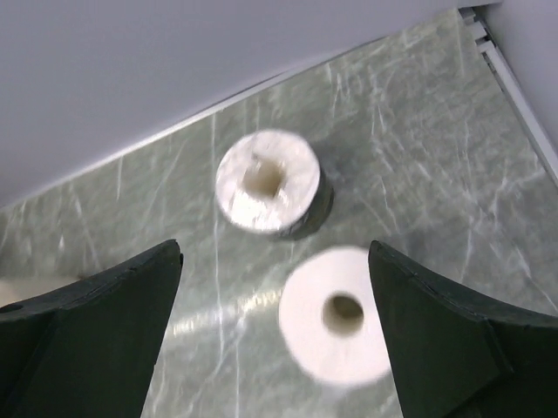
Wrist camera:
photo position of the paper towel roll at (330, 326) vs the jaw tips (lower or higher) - lower
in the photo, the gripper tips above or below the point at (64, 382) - above
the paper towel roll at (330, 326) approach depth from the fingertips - 2.6 cm
